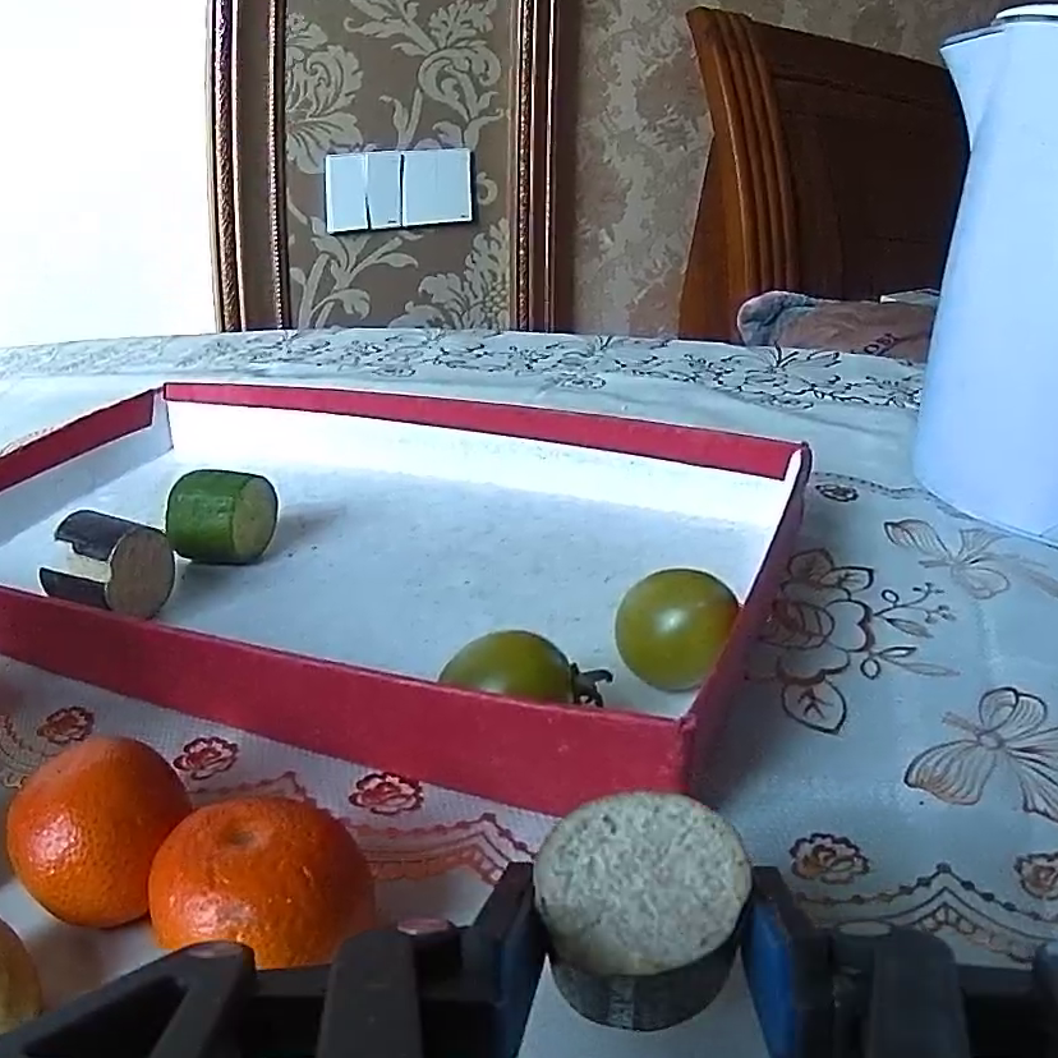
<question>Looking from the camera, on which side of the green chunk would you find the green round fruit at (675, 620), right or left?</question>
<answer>right</answer>
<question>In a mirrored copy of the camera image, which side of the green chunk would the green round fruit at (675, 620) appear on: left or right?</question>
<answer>left</answer>
